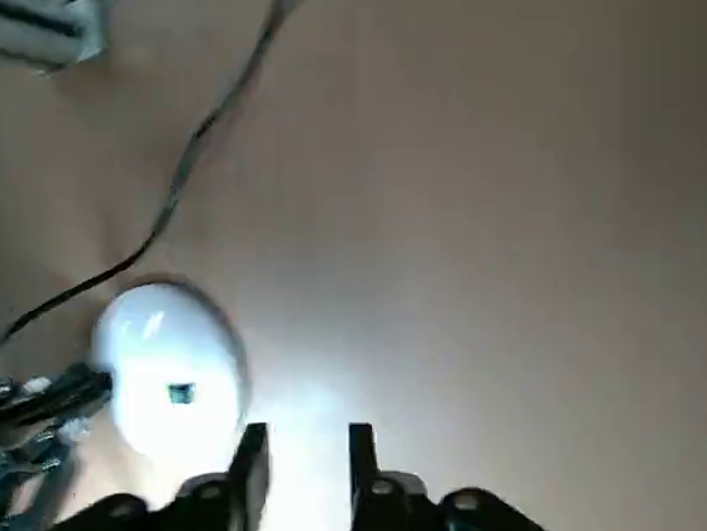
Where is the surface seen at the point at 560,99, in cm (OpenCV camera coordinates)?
(10.4, -8.3, 24.8)

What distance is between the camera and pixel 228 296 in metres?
0.34

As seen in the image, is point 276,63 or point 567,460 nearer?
point 567,460

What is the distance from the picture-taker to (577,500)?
27.4 centimetres

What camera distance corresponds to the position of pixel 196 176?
33.4 centimetres

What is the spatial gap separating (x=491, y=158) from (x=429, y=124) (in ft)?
0.13

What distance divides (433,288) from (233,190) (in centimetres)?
14.7

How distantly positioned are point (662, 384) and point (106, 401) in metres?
0.38

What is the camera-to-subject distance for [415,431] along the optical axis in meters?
0.30

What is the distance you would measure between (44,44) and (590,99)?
13.73 inches

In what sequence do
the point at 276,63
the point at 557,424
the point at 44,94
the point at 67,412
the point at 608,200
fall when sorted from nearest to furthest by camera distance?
the point at 608,200 < the point at 557,424 < the point at 276,63 < the point at 67,412 < the point at 44,94

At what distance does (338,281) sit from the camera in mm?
307

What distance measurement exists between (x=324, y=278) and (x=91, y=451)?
28.4cm

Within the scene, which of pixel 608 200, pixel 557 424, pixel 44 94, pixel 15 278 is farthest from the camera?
pixel 15 278

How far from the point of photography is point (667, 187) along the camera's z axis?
0.780 feet

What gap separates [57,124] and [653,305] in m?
0.42

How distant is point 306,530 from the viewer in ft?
1.13

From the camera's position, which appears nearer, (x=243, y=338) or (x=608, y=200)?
(x=608, y=200)

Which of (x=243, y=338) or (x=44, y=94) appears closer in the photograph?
(x=243, y=338)

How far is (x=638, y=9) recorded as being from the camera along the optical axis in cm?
23.2

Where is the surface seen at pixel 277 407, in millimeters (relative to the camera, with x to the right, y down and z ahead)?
(-53, 100, 339)

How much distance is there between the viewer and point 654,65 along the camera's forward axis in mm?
232

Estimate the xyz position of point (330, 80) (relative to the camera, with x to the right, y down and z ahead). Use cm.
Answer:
(-1.4, -10.9, 29.0)
